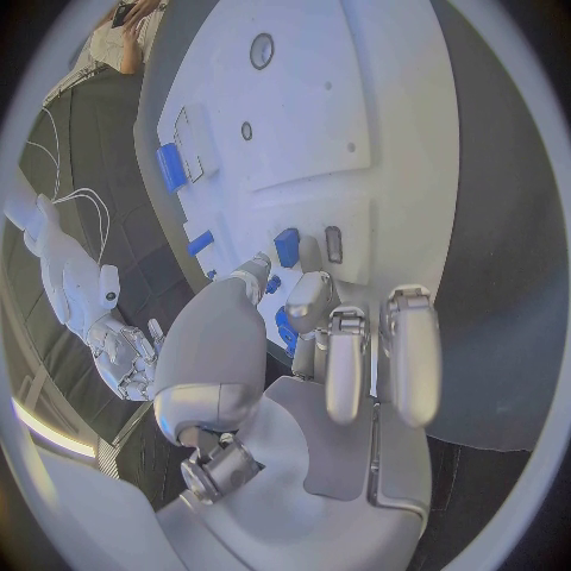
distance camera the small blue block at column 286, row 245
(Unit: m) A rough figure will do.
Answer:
About 0.12 meters from the camera.
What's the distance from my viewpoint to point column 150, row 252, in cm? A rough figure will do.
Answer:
Estimated at 84 centimeters.
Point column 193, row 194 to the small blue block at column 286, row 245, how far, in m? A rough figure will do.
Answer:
roughly 0.20 meters
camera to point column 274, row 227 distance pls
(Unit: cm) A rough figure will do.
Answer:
Estimated at 15 centimeters.
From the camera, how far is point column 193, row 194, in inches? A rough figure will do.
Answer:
Maybe 9 inches.
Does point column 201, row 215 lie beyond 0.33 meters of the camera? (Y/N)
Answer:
N
